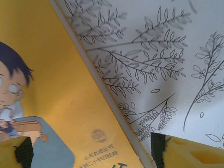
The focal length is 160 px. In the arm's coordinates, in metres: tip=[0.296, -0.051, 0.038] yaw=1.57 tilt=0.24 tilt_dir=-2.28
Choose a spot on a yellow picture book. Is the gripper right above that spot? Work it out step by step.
Yellow picture book: at (30, 89)
Spot straight below the gripper: (95, 132)
Error right in the picture ≈ -0.041 m
Error up in the picture ≈ 0.027 m
Picture right, in the arm's axes = (cos(yaw), sin(yaw)) = (cos(1.57), sin(1.57)) = (0.001, 1.000)
Picture up, in the arm's axes = (-sin(yaw), cos(yaw)) = (-1.000, 0.001)
Move = error right · picture right + error up · picture up = -0.041 · (0.001, 1.000) + 0.027 · (-1.000, 0.001) = (-0.027, -0.041) m
Target = tip + move = (0.296, -0.051) + (-0.027, -0.041) = (0.269, -0.092) m
Distance to move = √((-0.027)² + (-0.041)²) = 0.049 m
Lined up (within 0.02 m)? 0.049 ≥ 0.02, so no
